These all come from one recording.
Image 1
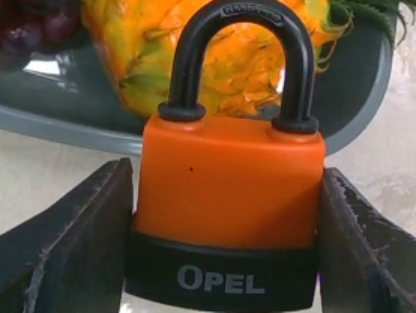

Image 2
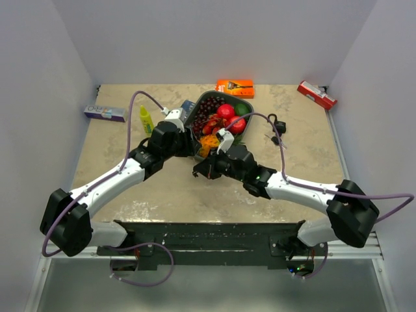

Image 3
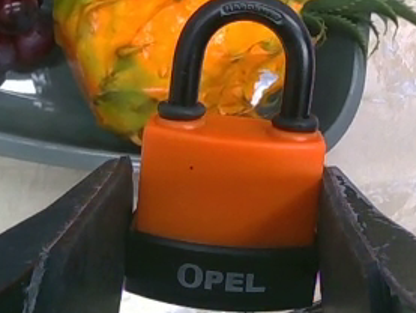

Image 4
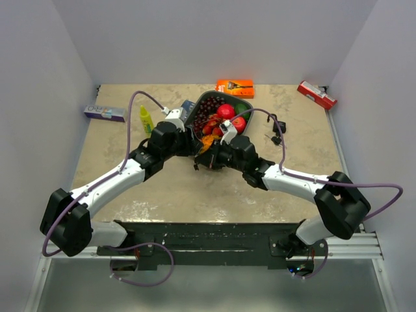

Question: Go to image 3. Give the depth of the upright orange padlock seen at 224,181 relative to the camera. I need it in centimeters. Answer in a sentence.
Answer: I'd estimate 13.1 cm.

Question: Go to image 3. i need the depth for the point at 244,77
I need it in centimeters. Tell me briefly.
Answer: 24.2 cm or so.

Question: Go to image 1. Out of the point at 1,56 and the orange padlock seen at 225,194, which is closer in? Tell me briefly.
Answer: The orange padlock seen at 225,194, I think.

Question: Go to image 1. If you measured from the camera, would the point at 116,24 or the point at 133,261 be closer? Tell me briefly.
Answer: Closer: the point at 133,261

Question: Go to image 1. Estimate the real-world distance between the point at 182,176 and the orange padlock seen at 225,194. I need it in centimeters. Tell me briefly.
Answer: Approximately 1.0 cm.

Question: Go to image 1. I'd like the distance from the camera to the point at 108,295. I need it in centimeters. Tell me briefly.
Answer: Looks like 12.4 cm.

